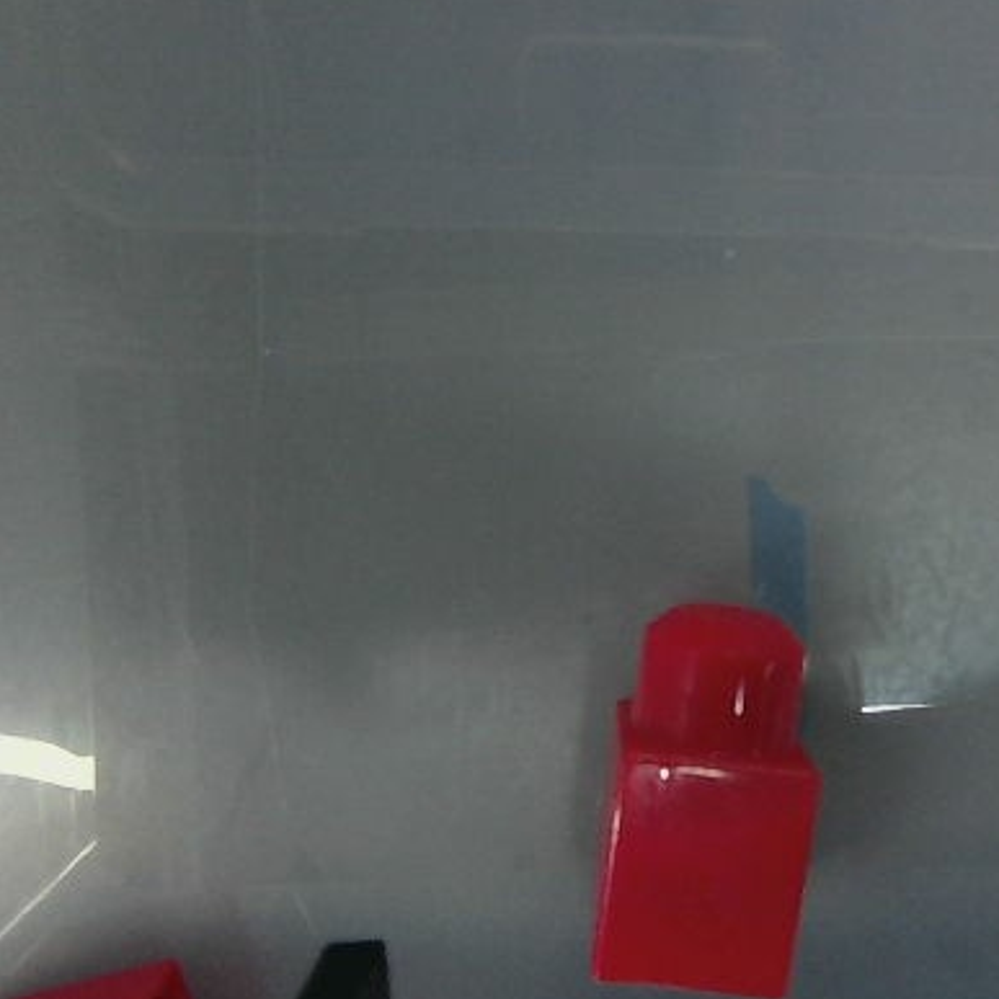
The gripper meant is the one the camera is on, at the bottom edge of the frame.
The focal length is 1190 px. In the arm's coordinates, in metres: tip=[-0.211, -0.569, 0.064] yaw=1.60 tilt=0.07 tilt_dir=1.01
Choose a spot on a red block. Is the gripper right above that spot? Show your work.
Red block: pixel (713, 811)
Spot straight below the gripper: (736, 877)
Error right in the picture ≈ -0.004 m
Error up in the picture ≈ 0.011 m
Picture right, in the arm's axes = (cos(yaw), sin(yaw)) = (cos(1.60), sin(1.60)) = (-0.029, 1.000)
Picture up, in the arm's axes = (-sin(yaw), cos(yaw)) = (-1.000, -0.029)
Move = error right × picture right + error up × picture up = -0.004 × (-0.029, 1.000) + 0.011 × (-1.000, -0.029) = (-0.011, -0.004) m
New position = tip + move = (-0.211, -0.569) + (-0.011, -0.004) = (-0.222, -0.573) m
Length of the move = √((-0.011)² + (-0.004)²) = 0.012 m
Lined up (within 0.02 m)? 0.012 < 0.02, so yes
